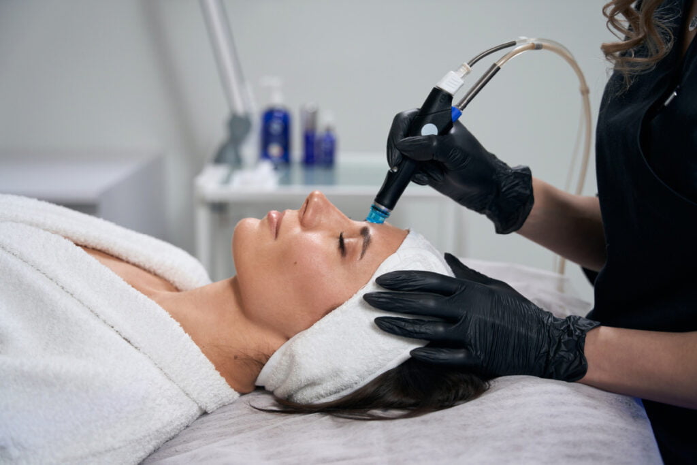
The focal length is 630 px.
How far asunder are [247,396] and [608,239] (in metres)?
0.68

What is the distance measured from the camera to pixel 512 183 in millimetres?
1288

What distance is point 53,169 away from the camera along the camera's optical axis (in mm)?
2115

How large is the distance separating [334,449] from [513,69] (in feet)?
6.41

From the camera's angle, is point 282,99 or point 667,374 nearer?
point 667,374

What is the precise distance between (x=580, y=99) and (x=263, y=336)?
1901 millimetres

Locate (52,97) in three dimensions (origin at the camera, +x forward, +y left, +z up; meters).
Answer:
(2.46, 1.16, 0.53)

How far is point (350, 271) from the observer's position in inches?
40.8

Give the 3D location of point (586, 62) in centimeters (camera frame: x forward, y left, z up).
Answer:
(244, -93, 66)

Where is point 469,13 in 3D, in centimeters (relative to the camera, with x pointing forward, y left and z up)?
(240, -47, 84)

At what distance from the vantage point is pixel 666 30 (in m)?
1.07

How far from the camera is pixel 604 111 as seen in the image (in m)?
1.15

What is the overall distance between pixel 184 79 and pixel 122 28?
0.29m

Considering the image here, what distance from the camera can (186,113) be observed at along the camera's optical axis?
248 centimetres

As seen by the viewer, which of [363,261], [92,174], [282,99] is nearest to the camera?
[363,261]

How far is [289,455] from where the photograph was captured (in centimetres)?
86

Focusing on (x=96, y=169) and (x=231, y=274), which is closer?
(x=96, y=169)

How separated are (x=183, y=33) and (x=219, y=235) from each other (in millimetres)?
787

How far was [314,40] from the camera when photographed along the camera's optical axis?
241cm

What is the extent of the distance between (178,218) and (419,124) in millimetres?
1703

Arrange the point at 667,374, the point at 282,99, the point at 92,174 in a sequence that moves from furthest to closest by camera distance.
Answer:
1. the point at 282,99
2. the point at 92,174
3. the point at 667,374

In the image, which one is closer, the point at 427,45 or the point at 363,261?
the point at 363,261

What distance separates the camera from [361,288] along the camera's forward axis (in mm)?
1020
